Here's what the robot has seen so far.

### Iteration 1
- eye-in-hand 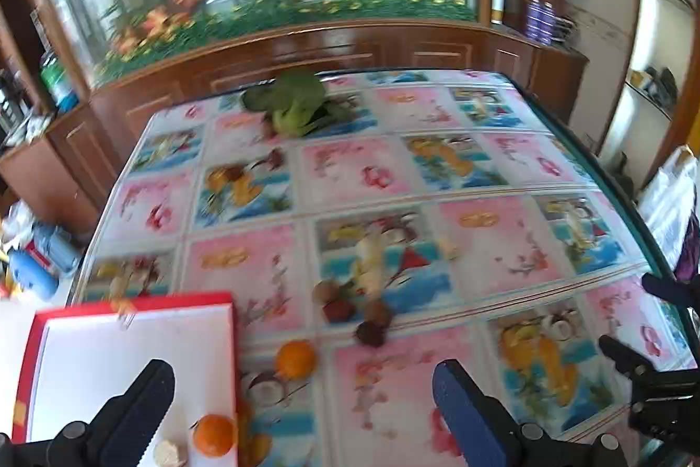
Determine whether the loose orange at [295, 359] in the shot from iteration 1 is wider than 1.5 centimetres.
Yep.

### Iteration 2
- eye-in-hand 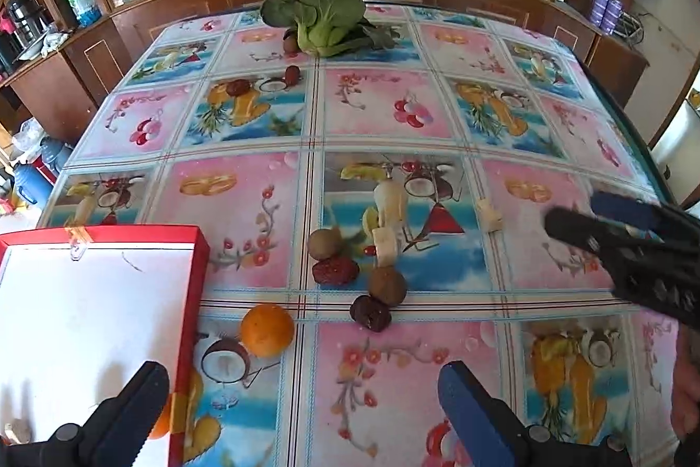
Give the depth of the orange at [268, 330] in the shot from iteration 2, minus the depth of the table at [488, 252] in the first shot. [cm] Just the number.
-11.7
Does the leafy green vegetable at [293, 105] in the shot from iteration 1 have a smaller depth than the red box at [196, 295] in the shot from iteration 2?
Nope.
